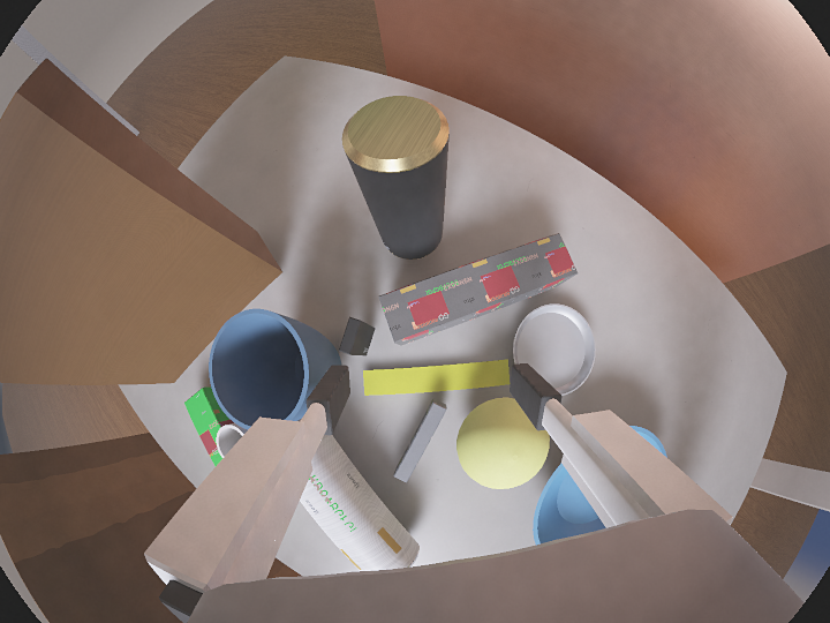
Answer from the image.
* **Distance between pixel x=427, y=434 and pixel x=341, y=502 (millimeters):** 80
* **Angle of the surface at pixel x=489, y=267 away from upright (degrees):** 90
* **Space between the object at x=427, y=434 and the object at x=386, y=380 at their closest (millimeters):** 5
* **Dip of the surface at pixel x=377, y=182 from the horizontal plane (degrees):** 90
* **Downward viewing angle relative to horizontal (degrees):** 81
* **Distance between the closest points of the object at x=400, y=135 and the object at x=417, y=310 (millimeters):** 28
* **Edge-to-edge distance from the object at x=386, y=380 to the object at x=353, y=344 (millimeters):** 12
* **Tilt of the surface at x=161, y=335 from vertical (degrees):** 0
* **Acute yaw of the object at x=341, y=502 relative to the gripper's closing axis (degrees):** 55
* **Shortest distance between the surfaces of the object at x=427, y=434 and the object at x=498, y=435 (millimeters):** 15
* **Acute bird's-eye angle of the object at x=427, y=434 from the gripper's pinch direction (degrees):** 63
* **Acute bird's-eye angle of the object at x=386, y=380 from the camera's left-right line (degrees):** 4
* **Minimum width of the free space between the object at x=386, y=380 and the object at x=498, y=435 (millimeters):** 15
